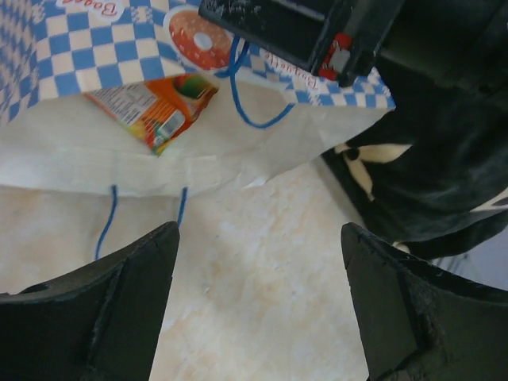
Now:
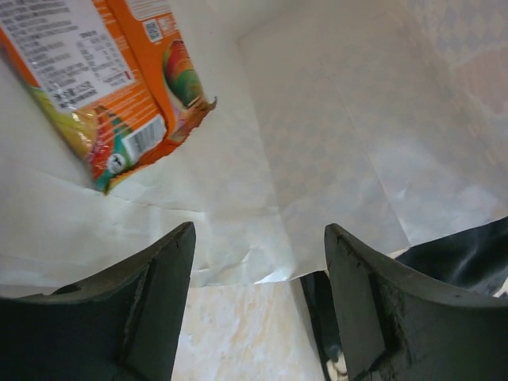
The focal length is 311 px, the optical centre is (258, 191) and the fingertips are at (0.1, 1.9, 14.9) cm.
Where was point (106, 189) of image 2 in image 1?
[158, 153]
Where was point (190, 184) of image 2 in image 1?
[205, 141]
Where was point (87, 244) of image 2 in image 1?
[154, 180]
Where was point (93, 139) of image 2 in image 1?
[144, 132]
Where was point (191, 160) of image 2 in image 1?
[206, 127]
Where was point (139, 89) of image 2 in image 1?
[161, 101]
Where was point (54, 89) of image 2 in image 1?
[122, 117]
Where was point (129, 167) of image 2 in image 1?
[165, 141]
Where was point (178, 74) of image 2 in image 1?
[184, 83]
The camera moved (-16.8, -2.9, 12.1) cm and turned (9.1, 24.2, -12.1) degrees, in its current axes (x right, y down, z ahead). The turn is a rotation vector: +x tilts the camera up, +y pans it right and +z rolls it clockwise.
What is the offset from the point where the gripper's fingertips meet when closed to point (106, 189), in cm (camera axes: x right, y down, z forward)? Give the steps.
Same point in image 1: (158, 153)
Lens distortion: small
With the camera's turn undone = (158, 153) rotated by (-9.1, -24.2, 12.1) degrees = (-9, 158)
Shift in x = -9 - 106 = -115 px
Pixels from centre = -9 - 258 = -267 px
Depth = (focal length × move right - pixels from centre × move ahead) / shift = (311 × (-16.8) - (-267) × 12.1) / (-115) = (-5224.8 - (-3230.7)) / (-115) = -1994.1 / (-115) = 17.3 cm
Right of the camera = (x - centre x) × depth / focal length = (106 - 258) × 17.3 / 311 = -8.5 cm
Down from the camera = (y - centre y) × depth / focal length = (189 - 191) × 17.3 / 311 = -0.1 cm
From the fingertips = (right, down, depth) - fingertips = (-8.5, -0.1, 17.3) - (0.1, 1.9, 14.9) = (-8.6, -2.0, 2.4) cm
Between the fingers? no
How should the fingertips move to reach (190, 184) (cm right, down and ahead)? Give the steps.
Same point in image 1: (205, 141)
Lens distortion: small
With the camera's turn undone = (205, 141) rotated by (-9.1, -24.2, 12.1) degrees = (62, 160)
Shift in x = 62 - 190 = -128 px
Pixels from centre = 62 - 258 = -196 px
Depth = (focal length × move right - pixels from centre × move ahead) / shift = (311 × (-16.8) - (-196) × 12.1) / (-128) = (-5224.8 - (-2371.6)) / (-128) = -2853.2 / (-128) = 22.3 cm
Right of the camera = (x - centre x) × depth / focal length = (190 - 258) × 22.3 / 311 = -4.9 cm
Down from the camera = (y - centre y) × depth / focal length = (184 - 191) × 22.3 / 311 = -0.5 cm
From the fingertips = (right, down, depth) - fingertips = (-4.9, -0.5, 22.3) - (0.1, 1.9, 14.9) = (-5.0, -2.4, 7.4) cm
Between the fingers? no
